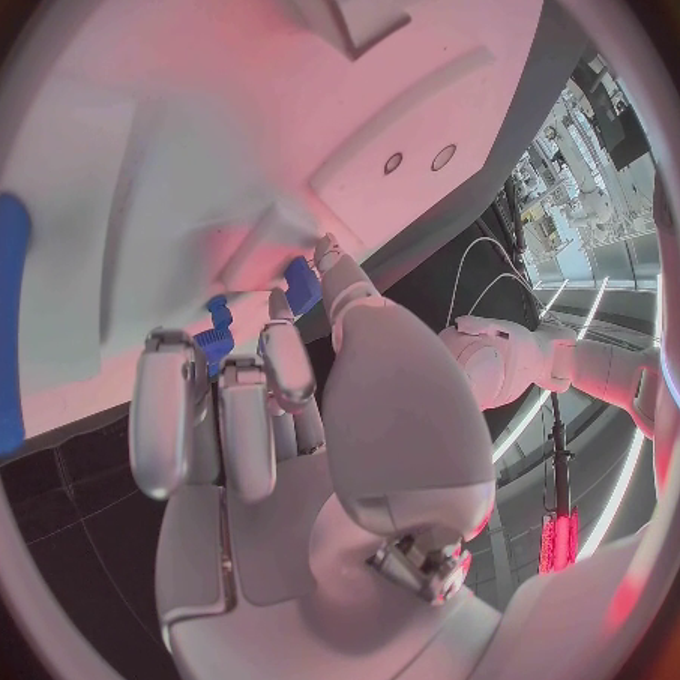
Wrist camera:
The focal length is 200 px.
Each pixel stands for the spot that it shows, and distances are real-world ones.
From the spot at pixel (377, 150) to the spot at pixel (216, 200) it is 7.4 cm.
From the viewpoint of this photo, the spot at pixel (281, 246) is 10.8 cm away.
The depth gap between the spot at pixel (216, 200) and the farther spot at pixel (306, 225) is 4.7 cm.
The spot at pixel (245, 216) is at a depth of 8.0 cm.
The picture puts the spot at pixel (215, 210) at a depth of 6.5 cm.
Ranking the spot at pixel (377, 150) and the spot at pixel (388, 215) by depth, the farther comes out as the spot at pixel (388, 215).
